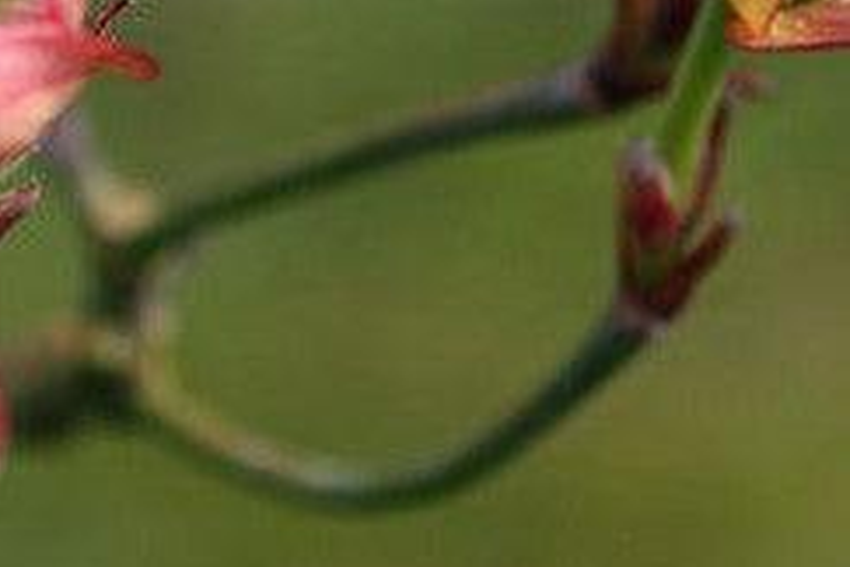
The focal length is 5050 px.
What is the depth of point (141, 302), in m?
0.27
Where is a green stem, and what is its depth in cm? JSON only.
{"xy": [404, 481], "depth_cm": 26.2}
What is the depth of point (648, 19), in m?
0.25
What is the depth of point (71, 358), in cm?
27.6
